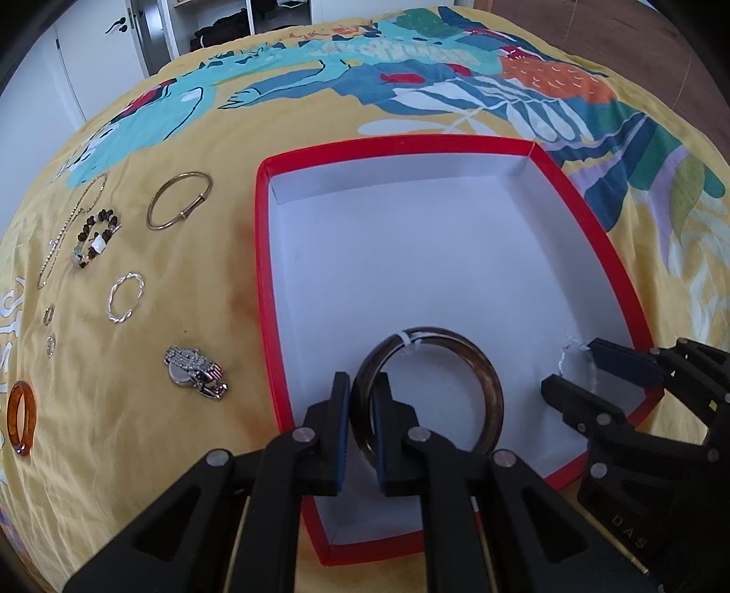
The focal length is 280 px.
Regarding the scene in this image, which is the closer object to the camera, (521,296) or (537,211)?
(521,296)

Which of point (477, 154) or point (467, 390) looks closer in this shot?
point (467, 390)

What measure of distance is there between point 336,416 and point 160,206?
9.16 inches

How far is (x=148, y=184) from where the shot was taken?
0.661 ft

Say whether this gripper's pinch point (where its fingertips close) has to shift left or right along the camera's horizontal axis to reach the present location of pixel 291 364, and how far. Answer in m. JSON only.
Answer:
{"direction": "left", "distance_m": 0.031}

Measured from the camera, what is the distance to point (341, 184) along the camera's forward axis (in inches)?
6.76

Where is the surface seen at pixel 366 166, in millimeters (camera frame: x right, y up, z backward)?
(3, 91, -165)

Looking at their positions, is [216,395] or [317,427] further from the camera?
[216,395]

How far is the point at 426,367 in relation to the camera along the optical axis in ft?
0.424

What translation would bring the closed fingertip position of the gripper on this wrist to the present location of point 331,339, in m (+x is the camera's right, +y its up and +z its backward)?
(-0.014, 0.019, -0.004)

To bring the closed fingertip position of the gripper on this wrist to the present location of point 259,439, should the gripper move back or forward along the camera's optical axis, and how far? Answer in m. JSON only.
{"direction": "back", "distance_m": 0.018}

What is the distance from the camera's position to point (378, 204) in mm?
173

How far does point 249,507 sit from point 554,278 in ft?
0.645

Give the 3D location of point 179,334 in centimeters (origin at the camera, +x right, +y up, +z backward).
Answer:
(-10.4, -1.6, -13.6)

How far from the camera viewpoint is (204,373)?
125 mm

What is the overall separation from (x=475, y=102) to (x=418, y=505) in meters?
0.388

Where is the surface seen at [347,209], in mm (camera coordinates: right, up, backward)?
(-9, 63, -171)

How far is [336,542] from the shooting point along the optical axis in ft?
0.311

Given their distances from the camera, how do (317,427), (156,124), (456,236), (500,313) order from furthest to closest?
(156,124)
(456,236)
(500,313)
(317,427)

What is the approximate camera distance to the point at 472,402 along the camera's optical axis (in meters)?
0.122

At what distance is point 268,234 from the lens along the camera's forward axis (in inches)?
5.31

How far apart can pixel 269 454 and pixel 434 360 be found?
9.0 cm

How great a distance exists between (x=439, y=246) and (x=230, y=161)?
19.5 centimetres

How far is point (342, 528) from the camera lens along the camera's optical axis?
0.324 feet

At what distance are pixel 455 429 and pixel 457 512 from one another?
7.6 cm

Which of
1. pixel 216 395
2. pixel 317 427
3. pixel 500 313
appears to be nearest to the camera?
pixel 317 427

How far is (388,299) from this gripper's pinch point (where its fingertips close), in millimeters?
44
